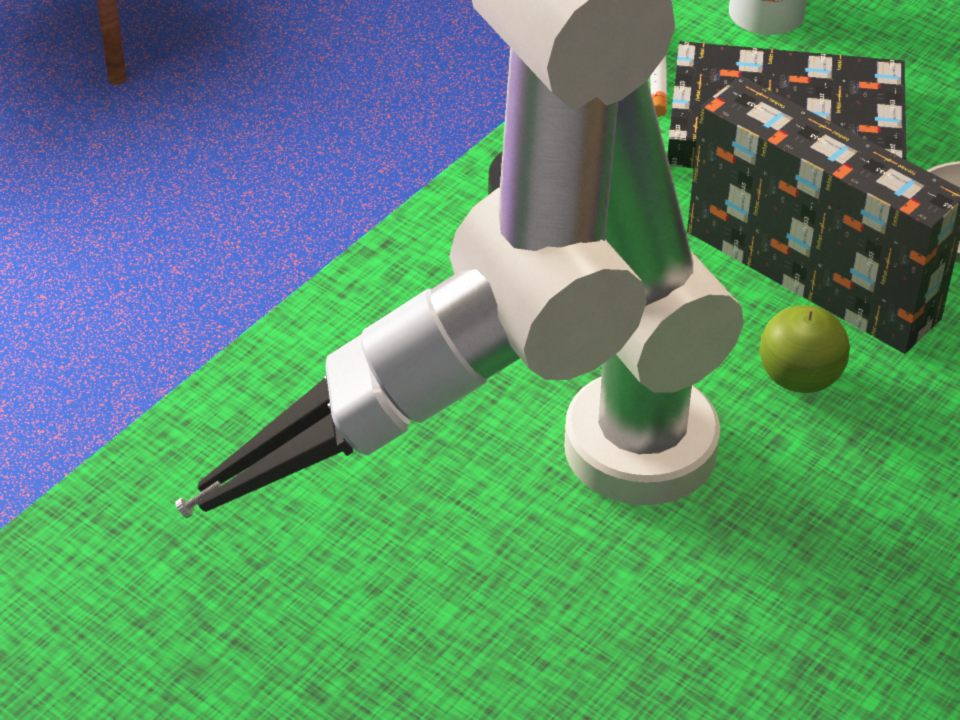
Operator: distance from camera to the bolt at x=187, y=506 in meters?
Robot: 1.49
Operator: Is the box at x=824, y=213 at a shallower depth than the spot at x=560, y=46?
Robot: nope
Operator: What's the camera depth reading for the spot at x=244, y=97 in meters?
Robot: 3.16
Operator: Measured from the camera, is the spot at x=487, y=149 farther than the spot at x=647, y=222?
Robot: yep
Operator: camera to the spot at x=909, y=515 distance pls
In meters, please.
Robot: 1.67
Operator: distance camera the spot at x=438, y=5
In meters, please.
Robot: 3.33
